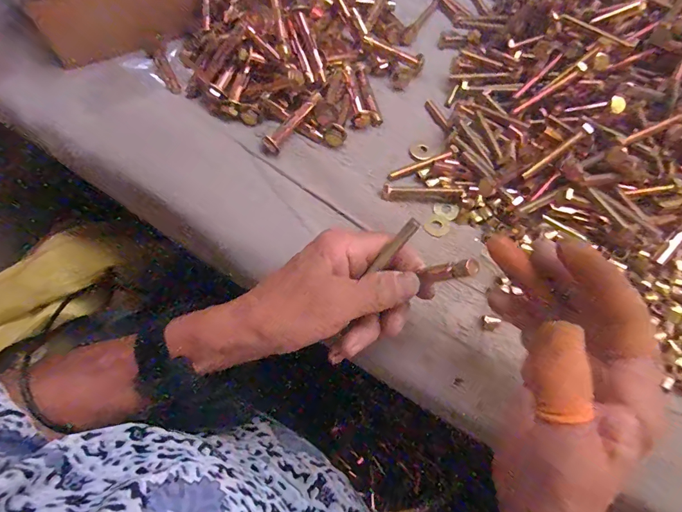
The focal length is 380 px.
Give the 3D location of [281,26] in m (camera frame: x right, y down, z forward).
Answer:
(-0.049, -0.190, 0.318)

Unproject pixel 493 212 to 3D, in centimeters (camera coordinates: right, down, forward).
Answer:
(12.1, -3.5, 29.7)

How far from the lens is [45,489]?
19.1cm

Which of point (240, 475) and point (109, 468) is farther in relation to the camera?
point (240, 475)

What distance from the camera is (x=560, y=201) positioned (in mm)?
291

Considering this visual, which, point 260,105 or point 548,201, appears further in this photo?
point 260,105

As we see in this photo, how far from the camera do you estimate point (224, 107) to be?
1.090 feet

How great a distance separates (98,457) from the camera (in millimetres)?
223

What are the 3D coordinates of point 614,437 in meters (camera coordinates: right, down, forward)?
(0.111, 0.073, 0.151)

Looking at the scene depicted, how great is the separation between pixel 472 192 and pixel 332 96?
5.75 inches

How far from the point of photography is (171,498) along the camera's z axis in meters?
0.209

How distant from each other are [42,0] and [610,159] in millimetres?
464

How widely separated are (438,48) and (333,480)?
0.417 metres

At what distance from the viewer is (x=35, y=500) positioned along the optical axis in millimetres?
183

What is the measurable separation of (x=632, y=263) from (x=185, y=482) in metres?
0.332

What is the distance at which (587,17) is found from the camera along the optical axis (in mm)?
318

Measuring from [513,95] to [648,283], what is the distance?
18.8 cm

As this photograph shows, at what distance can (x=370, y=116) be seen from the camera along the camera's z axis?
33.6 centimetres

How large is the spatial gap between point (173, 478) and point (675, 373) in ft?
1.043

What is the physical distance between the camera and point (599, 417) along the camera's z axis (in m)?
0.158

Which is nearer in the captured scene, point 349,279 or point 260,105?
point 349,279

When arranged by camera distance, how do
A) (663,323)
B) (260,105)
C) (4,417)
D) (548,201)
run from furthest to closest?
(260,105)
(548,201)
(663,323)
(4,417)

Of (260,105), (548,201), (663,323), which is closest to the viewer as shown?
(663,323)
